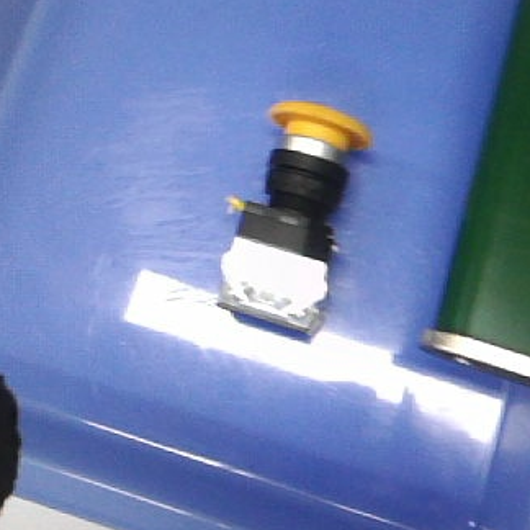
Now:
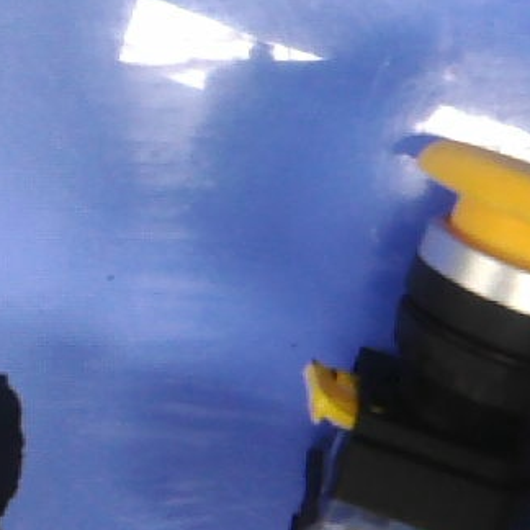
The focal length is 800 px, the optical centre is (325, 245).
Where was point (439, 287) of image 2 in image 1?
[280, 153]
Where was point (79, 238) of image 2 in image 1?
[129, 171]
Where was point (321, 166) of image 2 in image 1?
[240, 137]
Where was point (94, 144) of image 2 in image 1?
[139, 131]
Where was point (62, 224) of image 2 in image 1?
[122, 166]
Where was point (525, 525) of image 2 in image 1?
[320, 248]
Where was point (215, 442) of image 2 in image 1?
[188, 265]
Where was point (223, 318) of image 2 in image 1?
[194, 205]
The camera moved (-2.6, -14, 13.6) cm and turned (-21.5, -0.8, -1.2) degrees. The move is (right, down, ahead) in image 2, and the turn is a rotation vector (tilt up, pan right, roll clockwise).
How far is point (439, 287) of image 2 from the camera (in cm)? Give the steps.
Match in image 1: (280, 153)
Lens distortion: small
With the camera's turn undone = (280, 153) rotated by (21.5, 0.8, 1.2) degrees = (292, -182)
Disparity in y = -182 - 287 = -469 px
Pixels from centre = -182 - 245 = -427 px
Depth = (focal length × move down - pixels from centre × move ahead) / disparity = (800 × (-14) - (-427) × 13.6) / (-469) = (-11200 - (-5807.2)) / (-469) = -5392.8 / (-469) = 11.5 cm
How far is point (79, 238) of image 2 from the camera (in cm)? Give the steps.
Match in image 1: (129, 171)
Lens distortion: small
With the camera's turn undone = (129, 171) rotated by (21.5, 0.8, 1.2) degrees = (124, -163)
Disparity in y = -163 - 238 = -401 px
Pixels from centre = -163 - 245 = -408 px
Depth = (focal length × move down - pixels from centre × move ahead) / disparity = (800 × (-14) - (-408) × 13.6) / (-401) = (-11200 - (-5548.8)) / (-401) = -5651.2 / (-401) = 14.1 cm
